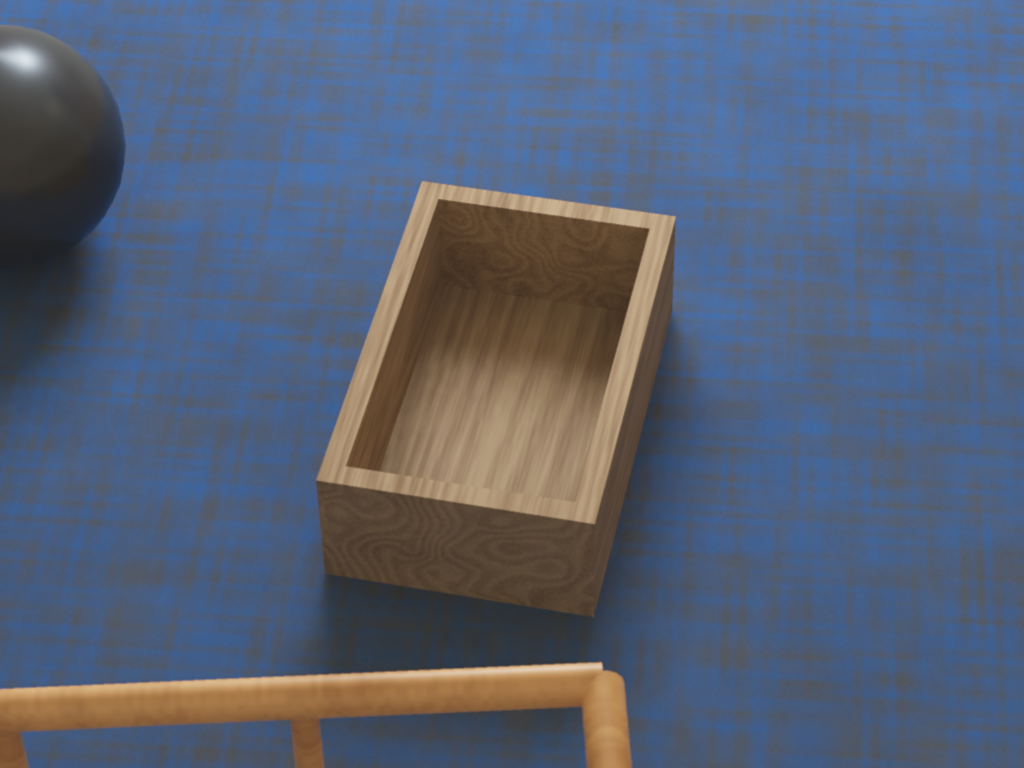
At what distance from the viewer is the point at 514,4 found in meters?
0.892

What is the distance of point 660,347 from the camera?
30.87 inches

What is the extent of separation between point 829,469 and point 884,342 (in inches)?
1.95

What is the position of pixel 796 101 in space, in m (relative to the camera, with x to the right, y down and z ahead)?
(0.084, -0.083, 0.859)

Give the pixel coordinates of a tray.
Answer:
(499, 399)

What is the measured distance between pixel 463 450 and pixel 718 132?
14.6 centimetres

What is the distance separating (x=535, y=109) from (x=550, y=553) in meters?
0.190

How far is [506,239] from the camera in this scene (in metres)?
0.785

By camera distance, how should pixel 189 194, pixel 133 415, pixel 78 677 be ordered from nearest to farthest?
pixel 78 677
pixel 133 415
pixel 189 194

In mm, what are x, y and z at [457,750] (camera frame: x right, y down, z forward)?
(-13, 88, 698)

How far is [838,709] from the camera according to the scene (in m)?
0.705

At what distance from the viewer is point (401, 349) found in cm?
76.1

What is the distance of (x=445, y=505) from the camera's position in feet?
2.321

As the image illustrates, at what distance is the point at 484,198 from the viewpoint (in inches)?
30.70

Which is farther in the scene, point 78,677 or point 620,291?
point 620,291

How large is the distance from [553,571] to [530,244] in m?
0.108

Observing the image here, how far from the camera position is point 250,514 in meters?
0.751

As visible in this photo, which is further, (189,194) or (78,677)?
(189,194)
